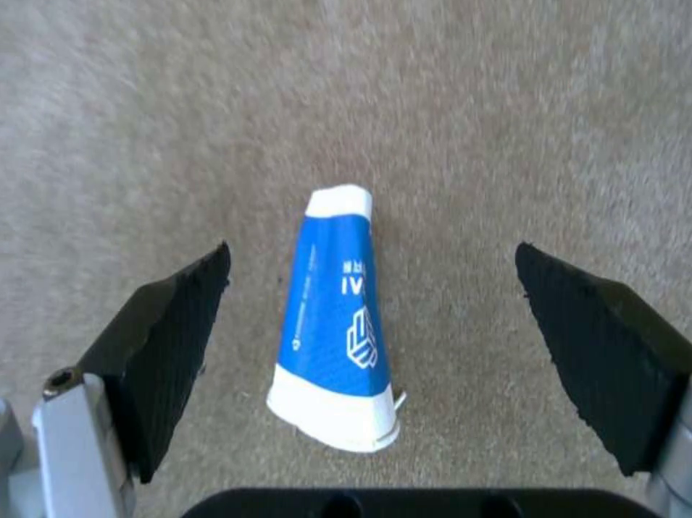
Q: Tell me how far into the scene the surface at <272, 421> sits, measured from the camera. Use cm.
A: around 24.0 cm
Q: Compute the depth of the surface at <327, 409> in camera coordinates. Use cm.
A: around 19.9 cm
Q: Could you tell me how far apart the surface at <43, 370> and the surface at <548, 438> really are? Use cm.
A: around 35.5 cm
Q: What's the distance from my viewpoint to the surface at <43, 370>? Use cm.
A: around 25.3 cm
Q: Give the 3D distance separating the surface at <194, 337> and the surface at <135, 150>. Use cm.
A: around 22.9 cm
